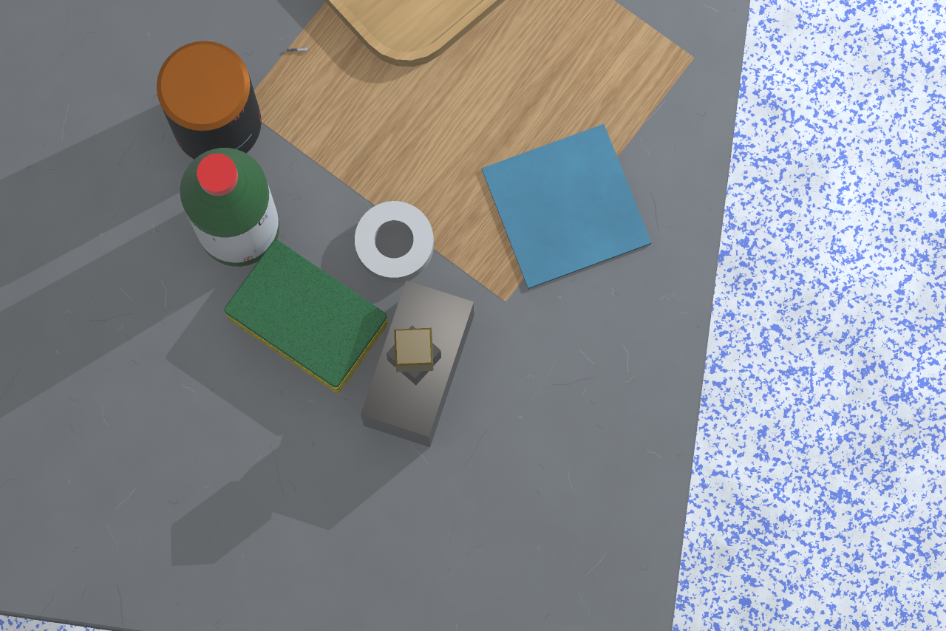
> Looking at this photo, what's the depth of the bottle @ (x=230, y=206)?
(A) 1.85 m
(B) 1.11 m
A
> Looking at this photo, what's the depth of the cube @ (x=413, y=349)?
(A) 0.88 m
(B) 1.86 m
B
> Looking at this photo, what's the depth of the can @ (x=208, y=99)?
(A) 3.02 m
(B) 1.90 m
(C) 1.20 m
B
> Looking at this photo, what's the depth of the tile @ (x=566, y=206)?
(A) 1.99 m
(B) 1.39 m
(C) 0.97 m
(D) 0.67 m
A
> Looking at this photo, what's the depth of point (x=468, y=23)?
(A) 2.01 m
(B) 0.39 m
(C) 1.17 m
(D) 0.68 m
A
> Looking at this photo, what's the depth of point (x=425, y=552)?
(A) 0.83 m
(B) 1.27 m
(C) 1.94 m
C
> Point (x=288, y=198) is how far from the camera?
(A) 2.00 m
(B) 3.25 m
A
> If you stretched a string from the tile @ (x=566, y=206) straight to the bottle @ (x=230, y=206), how long would it be?
(A) 0.10 m
(B) 0.50 m
(C) 0.30 m
(D) 0.18 m
C
